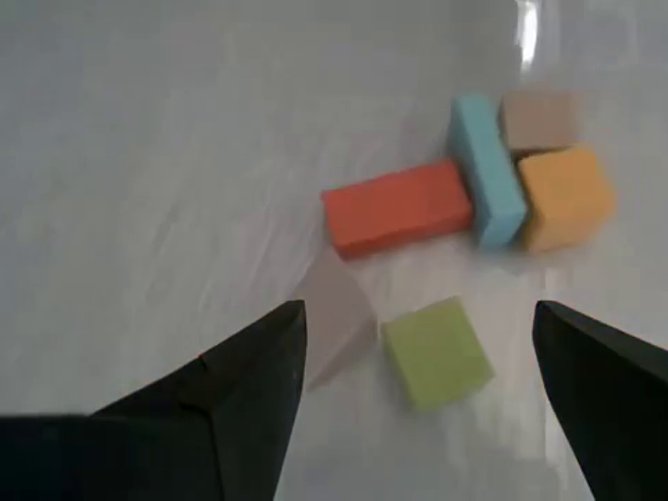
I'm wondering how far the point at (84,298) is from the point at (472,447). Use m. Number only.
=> 0.182
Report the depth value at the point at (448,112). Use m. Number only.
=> 0.229
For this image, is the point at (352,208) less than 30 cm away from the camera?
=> yes
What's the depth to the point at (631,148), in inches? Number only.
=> 8.1
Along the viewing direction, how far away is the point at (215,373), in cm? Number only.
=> 7.0
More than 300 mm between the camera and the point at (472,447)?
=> no
